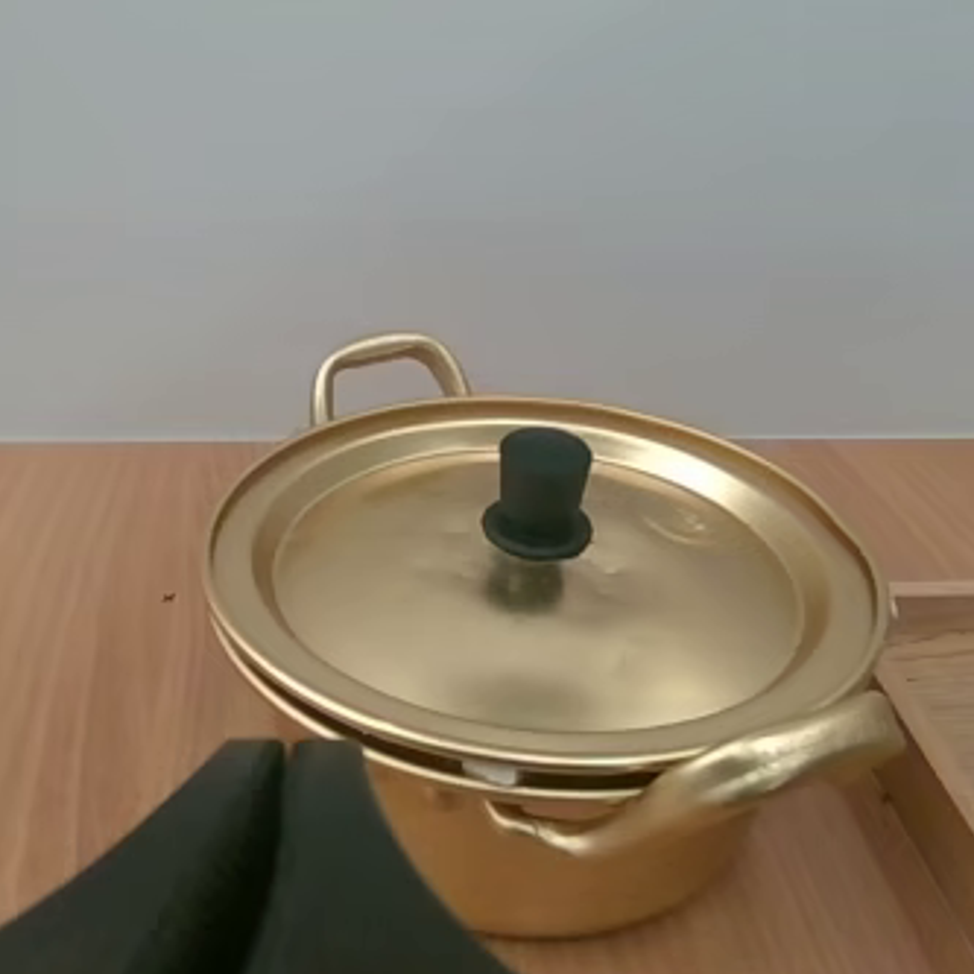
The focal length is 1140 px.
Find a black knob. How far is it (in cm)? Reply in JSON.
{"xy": [539, 522], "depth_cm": 27.9}
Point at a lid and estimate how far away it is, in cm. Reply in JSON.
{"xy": [492, 580], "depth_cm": 27.4}
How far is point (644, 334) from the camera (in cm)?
48.3
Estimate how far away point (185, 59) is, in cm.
41.3
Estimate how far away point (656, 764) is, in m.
0.22
